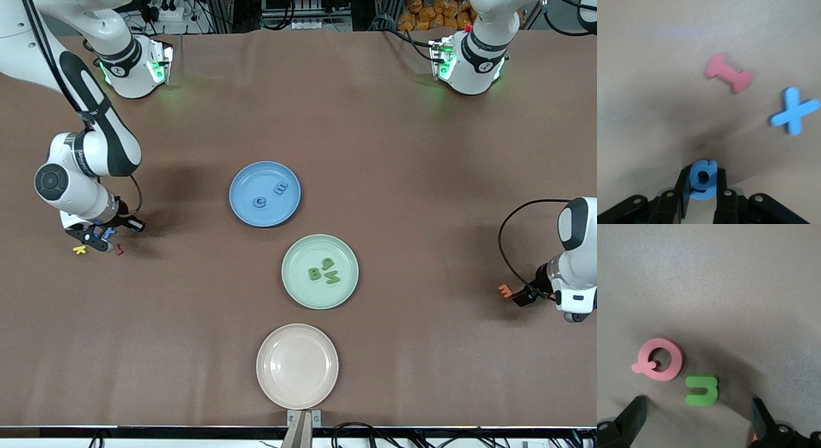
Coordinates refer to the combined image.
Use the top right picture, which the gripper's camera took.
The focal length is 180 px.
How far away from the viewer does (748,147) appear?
14.8 centimetres

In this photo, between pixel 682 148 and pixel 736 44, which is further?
pixel 682 148

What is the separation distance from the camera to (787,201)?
15.9 cm

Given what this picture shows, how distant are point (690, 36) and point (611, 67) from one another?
64 mm

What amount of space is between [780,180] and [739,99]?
0.08 metres

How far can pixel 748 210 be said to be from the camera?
0.10 meters

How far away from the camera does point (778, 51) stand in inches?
5.13

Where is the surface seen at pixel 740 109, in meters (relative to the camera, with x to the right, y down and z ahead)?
(0.025, -0.002, 0.141)

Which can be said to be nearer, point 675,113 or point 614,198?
point 675,113

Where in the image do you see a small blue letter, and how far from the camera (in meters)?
[703, 176], 0.151 meters

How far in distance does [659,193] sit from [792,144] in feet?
0.40

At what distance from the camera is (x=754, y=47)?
0.13 m

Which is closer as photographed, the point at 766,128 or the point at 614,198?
the point at 766,128

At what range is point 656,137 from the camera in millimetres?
149

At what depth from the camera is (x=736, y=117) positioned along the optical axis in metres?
0.14

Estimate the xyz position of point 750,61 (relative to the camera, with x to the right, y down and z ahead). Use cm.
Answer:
(3.1, -3.8, 13.3)

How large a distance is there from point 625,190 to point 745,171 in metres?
0.11

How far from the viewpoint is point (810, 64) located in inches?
5.18
